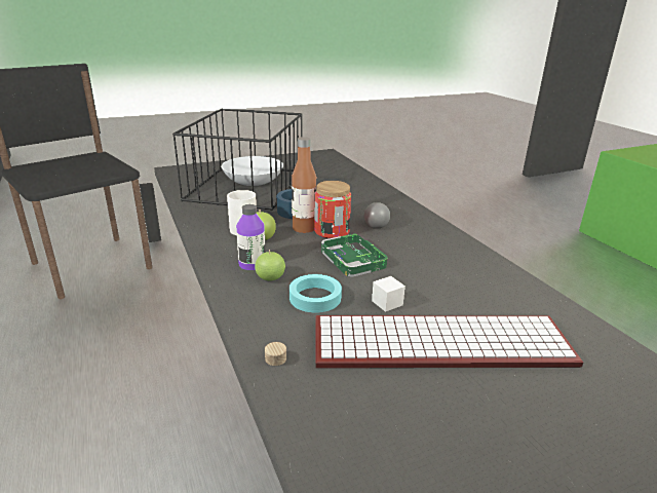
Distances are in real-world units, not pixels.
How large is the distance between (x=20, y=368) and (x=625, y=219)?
8.862 feet

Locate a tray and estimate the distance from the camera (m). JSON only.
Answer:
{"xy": [353, 255], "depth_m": 1.134}

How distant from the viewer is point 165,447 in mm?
1390

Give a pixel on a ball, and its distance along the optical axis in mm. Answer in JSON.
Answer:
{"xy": [377, 216], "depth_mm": 1230}

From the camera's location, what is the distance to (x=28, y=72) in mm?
2017

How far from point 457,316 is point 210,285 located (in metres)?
0.491

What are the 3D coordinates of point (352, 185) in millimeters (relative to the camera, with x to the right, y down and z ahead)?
(76, -192, 1556)

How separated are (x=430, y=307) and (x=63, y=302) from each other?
1.666 m

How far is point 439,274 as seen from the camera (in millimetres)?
1069

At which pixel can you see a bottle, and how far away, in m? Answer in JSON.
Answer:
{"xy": [249, 237], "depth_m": 1.034}

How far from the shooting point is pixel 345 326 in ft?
2.849

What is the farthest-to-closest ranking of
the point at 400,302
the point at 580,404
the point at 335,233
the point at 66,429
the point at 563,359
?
the point at 66,429 > the point at 335,233 > the point at 400,302 > the point at 563,359 > the point at 580,404

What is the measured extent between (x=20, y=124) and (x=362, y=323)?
1.902m

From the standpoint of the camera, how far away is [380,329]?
866 millimetres

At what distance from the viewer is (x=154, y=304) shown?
2017 mm

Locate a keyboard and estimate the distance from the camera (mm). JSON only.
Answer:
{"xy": [441, 342], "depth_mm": 835}

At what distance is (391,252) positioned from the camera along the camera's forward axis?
1.158m

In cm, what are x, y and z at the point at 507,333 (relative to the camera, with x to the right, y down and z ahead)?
(31.1, 15.1, 85.9)

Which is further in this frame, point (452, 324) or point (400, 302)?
point (400, 302)

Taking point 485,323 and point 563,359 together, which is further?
point 485,323

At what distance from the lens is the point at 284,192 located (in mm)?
1358
